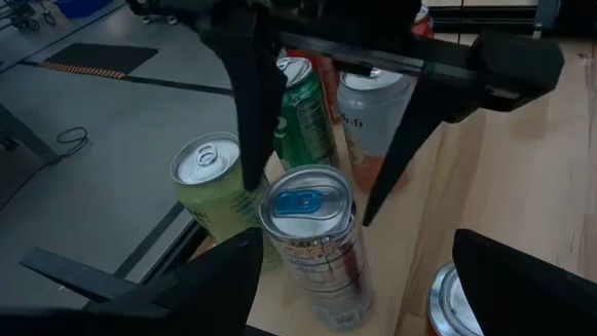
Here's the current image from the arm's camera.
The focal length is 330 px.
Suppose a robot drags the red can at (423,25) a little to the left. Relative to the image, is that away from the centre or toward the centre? toward the centre
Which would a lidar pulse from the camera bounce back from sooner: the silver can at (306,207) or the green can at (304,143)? the silver can
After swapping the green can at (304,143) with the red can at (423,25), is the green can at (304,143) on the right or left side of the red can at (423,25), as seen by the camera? right
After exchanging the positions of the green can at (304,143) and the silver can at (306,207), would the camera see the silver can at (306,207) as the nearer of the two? no
